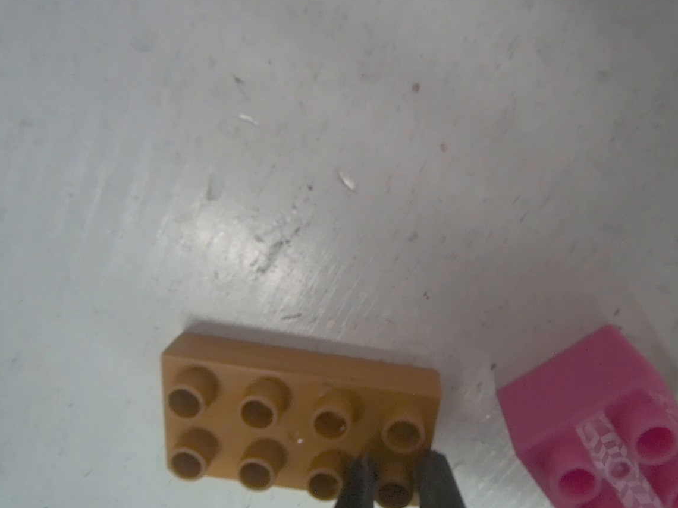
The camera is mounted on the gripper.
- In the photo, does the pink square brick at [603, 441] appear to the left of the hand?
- no
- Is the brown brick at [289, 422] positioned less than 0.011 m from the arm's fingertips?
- no
